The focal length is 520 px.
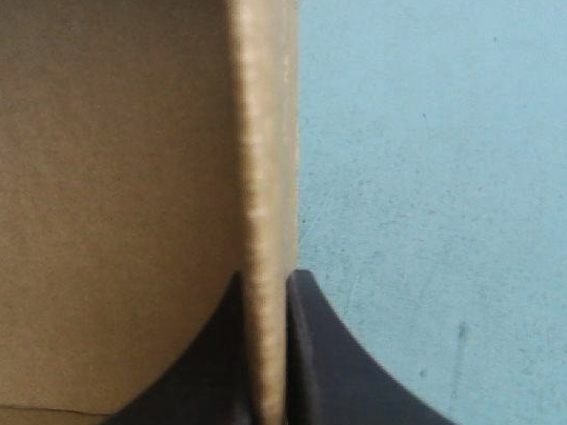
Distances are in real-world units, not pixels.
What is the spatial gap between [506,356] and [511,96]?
0.180m

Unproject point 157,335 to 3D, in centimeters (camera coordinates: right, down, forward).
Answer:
(-4.2, 4.1, 17.8)

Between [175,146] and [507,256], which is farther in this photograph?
[507,256]

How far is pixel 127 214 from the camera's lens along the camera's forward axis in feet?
0.544

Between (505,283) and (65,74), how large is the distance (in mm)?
299

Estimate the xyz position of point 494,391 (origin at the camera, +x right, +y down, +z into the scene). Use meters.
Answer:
(0.128, 0.108, 0.334)

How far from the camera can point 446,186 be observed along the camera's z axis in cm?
36.0

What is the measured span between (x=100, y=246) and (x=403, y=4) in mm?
315

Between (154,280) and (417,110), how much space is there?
26.0cm

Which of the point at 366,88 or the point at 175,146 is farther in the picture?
the point at 366,88

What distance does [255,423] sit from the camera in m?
0.072

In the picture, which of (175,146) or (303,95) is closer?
(175,146)

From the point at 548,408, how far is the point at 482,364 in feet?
0.152

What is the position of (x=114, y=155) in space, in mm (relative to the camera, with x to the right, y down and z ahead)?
(-53, -18, 160)

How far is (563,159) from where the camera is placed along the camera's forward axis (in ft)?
1.222

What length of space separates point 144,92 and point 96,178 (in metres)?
0.032

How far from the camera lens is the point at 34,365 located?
0.183 m

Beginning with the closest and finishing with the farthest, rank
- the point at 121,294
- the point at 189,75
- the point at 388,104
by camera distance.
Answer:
the point at 189,75, the point at 121,294, the point at 388,104

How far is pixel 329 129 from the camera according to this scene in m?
0.361

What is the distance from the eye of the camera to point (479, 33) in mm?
389

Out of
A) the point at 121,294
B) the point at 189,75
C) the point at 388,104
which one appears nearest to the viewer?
the point at 189,75

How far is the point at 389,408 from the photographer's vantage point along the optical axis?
0.071 metres

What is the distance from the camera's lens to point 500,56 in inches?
15.23
